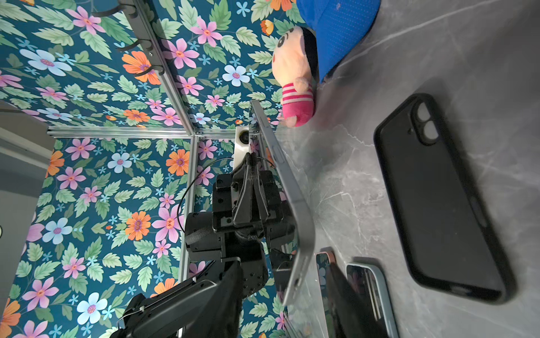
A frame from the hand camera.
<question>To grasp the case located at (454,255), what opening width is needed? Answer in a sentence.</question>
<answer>The physical width of the case located at (454,255) comes out to 3.0 inches.</answer>
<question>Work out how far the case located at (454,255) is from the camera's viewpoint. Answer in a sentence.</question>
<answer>The distance from the camera to the case located at (454,255) comes out to 5.8 inches.</answer>
